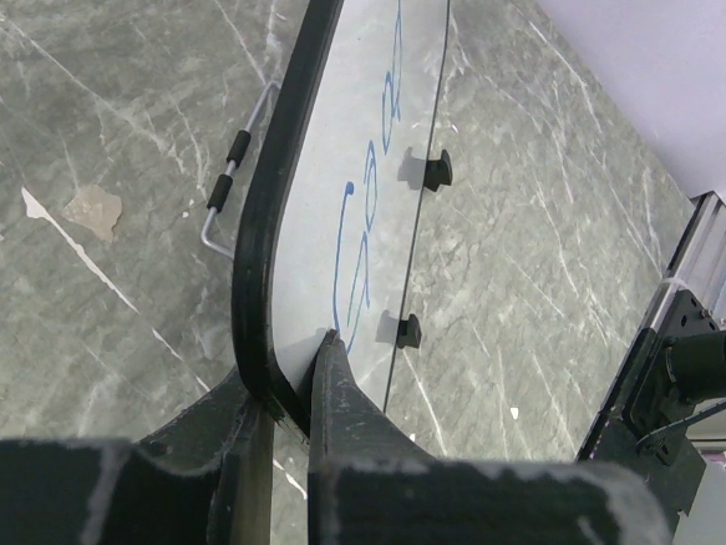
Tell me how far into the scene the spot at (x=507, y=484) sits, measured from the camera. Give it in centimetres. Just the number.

3.3

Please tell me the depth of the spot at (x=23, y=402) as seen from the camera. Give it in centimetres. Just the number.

27.7

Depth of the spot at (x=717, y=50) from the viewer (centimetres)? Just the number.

64.2

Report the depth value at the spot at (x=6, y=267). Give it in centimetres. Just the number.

29.2

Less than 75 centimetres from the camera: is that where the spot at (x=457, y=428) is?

Yep.

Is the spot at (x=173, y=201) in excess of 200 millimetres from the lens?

Yep.

